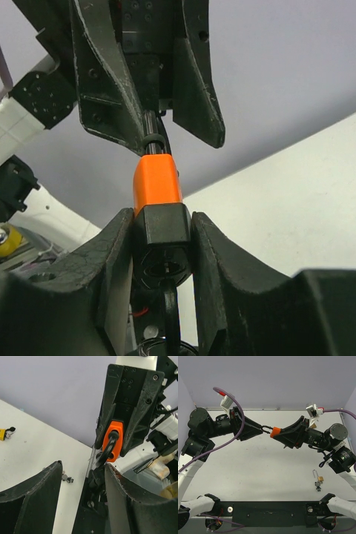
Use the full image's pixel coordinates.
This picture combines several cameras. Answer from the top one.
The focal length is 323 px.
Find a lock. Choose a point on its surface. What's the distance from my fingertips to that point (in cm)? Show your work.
Where the fingertips would meet: pixel (163, 217), depth ≈ 14.9 cm
Lock: pixel (156, 182), depth ≈ 12.2 cm
Ahead = object depth − fingertip depth = 12.2 − 14.9 = -2.7 cm
Right of the fingertips ≈ -0.2 cm
Down from the fingertips ≈ -1.7 cm
Distance = √(ahead² + right² + down²) = √((-2.7)² + (-0.2)² + (-1.7)²) = 3.2 cm
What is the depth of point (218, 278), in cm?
7.2
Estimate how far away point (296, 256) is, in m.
0.61
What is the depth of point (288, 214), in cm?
69.3
